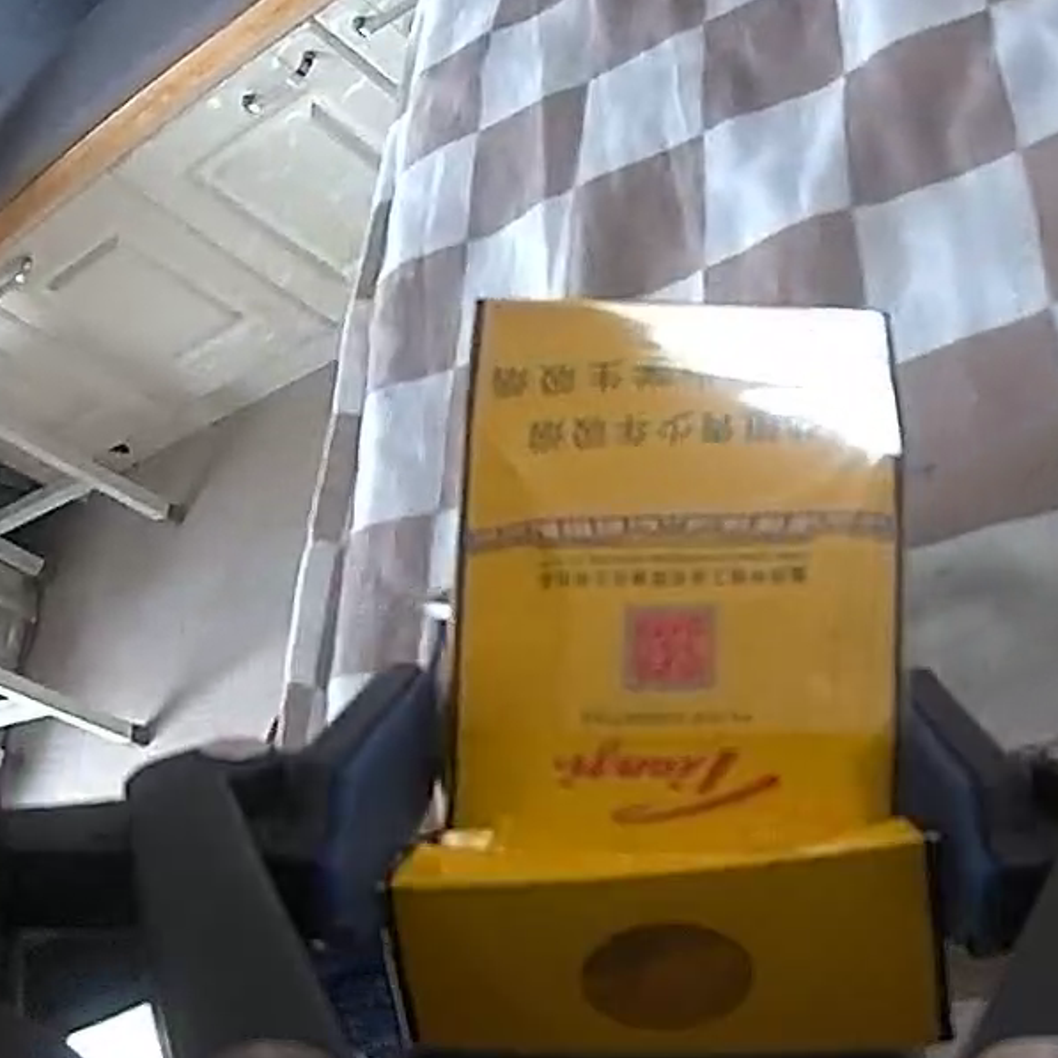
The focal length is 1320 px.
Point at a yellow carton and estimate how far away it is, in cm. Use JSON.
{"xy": [674, 858], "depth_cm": 11.1}
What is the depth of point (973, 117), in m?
0.26
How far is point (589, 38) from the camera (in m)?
0.36
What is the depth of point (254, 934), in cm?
7.0
